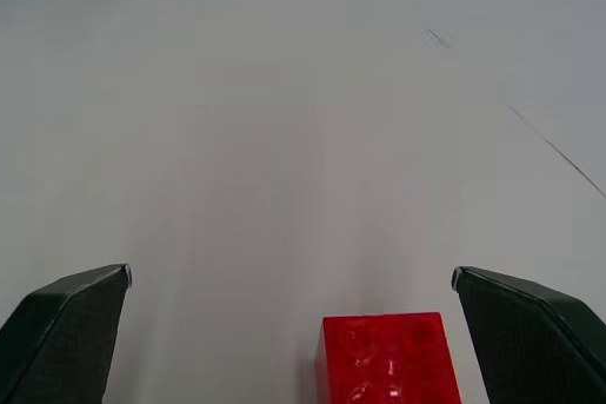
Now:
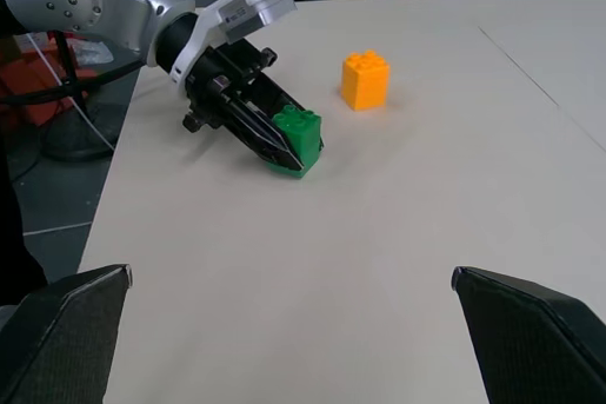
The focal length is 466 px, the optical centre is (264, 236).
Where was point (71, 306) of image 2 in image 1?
on the gripper
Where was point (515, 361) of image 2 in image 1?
on the gripper
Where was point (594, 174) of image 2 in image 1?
out of view
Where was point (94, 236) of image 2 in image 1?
out of view
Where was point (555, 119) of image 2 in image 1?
out of view
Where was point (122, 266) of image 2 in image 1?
on the gripper
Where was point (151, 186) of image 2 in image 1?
out of view
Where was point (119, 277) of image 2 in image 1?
on the gripper
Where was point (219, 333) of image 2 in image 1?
out of view
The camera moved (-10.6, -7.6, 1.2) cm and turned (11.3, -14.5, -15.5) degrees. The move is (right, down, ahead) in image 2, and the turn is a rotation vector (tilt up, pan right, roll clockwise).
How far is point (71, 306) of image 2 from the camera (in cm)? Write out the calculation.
Same point in image 1: it moves with the camera, so can't triangulate
Depth by eye ≈ 7.3 cm
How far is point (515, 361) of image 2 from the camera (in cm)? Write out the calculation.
Same point in image 1: it moves with the camera, so can't triangulate
Depth by eye ≈ 7.9 cm
